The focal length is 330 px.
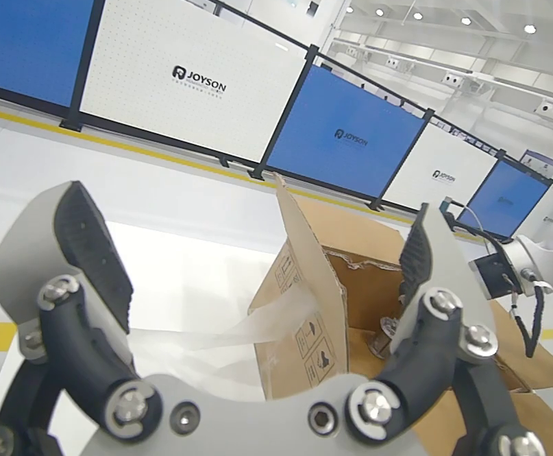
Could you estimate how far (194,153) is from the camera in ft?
8.964

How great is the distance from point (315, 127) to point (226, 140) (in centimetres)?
80.9

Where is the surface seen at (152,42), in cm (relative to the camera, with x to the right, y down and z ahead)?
(-83.3, -124.7, 201.0)

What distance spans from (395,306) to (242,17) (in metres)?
2.270

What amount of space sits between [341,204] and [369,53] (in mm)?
6059

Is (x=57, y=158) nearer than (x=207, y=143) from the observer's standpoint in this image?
Yes

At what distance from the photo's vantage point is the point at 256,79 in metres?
2.410

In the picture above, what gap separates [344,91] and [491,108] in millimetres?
6537

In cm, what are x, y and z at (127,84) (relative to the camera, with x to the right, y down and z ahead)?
(-104.5, -100.4, 211.7)

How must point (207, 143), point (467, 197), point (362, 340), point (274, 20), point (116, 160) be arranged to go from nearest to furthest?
point (362, 340)
point (116, 160)
point (207, 143)
point (467, 197)
point (274, 20)

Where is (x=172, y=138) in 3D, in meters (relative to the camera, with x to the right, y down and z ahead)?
(-0.821, -0.703, 2.487)

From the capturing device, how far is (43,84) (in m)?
1.943

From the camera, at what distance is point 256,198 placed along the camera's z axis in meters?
2.588

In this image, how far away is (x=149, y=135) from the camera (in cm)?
240.9

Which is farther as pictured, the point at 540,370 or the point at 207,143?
the point at 207,143

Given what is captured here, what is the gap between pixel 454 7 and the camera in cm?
678.0

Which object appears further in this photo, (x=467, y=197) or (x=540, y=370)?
(x=467, y=197)

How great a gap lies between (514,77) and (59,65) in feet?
28.949

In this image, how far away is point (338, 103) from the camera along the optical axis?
2.794 m

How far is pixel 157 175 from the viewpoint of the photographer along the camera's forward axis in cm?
215.4

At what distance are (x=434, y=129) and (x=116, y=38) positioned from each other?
3.055 meters

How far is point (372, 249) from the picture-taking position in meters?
0.605

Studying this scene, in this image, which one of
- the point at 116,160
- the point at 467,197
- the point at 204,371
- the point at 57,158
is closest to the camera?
the point at 204,371
